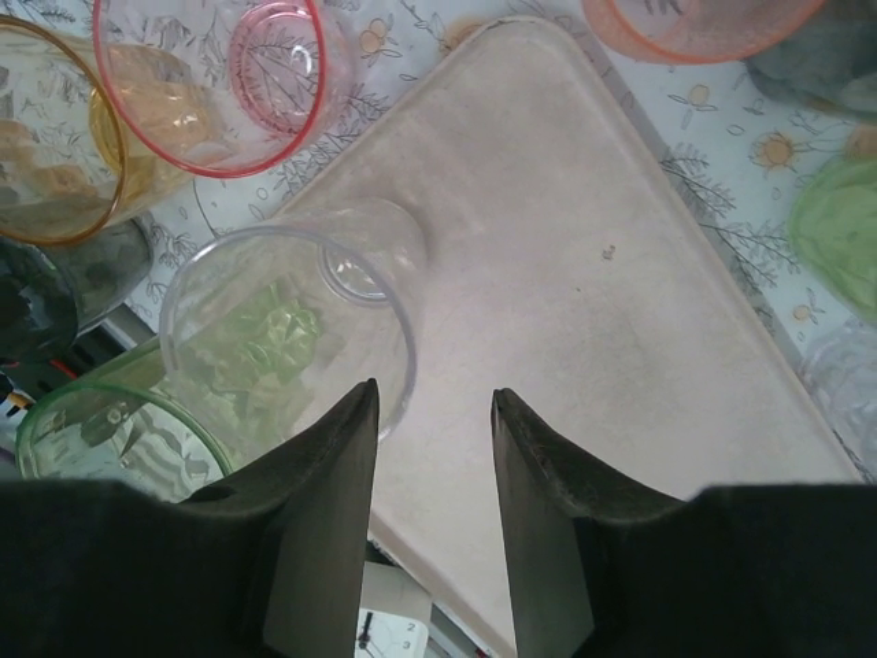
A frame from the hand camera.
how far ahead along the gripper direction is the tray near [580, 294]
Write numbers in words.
one hundred twenty-five millimetres
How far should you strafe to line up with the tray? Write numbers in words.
seventy-eight millimetres to the right
